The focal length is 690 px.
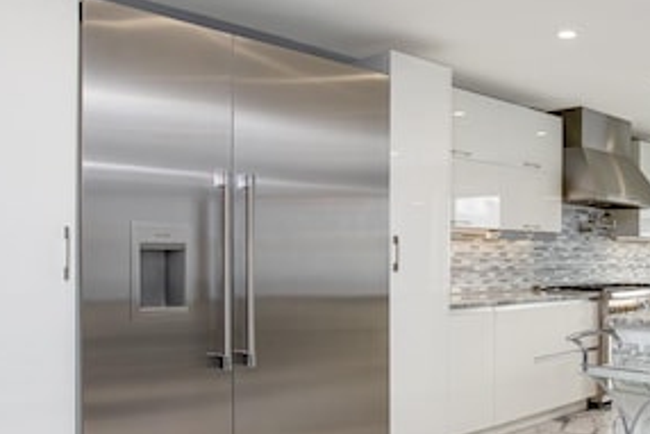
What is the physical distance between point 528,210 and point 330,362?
227 cm

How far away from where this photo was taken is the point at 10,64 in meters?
2.76

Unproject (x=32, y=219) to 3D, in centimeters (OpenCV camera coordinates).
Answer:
(-100, 2, 276)

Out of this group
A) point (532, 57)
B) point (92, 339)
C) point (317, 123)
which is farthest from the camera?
point (532, 57)

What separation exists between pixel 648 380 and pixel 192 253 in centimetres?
194

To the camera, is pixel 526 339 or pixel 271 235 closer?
pixel 271 235

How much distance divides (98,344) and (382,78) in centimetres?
191

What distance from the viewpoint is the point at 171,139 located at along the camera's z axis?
3055 mm

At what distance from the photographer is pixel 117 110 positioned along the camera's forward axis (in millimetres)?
2946

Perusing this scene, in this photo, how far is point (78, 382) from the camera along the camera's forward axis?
2.82 meters

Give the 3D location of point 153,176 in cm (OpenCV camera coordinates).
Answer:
(-65, -16, 300)

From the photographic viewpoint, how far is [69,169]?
2839 millimetres

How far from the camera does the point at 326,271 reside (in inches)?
136

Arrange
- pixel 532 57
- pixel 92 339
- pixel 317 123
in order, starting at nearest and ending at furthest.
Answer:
pixel 92 339 → pixel 317 123 → pixel 532 57

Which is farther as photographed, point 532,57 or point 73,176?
point 532,57

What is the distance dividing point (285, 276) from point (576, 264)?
11.7 ft

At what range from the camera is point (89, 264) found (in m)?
2.85

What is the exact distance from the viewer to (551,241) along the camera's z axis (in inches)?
224

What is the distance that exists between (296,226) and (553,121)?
9.36 feet

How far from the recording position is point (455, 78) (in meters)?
4.72

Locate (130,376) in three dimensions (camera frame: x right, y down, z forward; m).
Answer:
(-0.73, 0.63, 2.90)

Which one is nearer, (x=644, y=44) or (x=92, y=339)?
(x=92, y=339)

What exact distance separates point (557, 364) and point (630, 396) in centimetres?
176
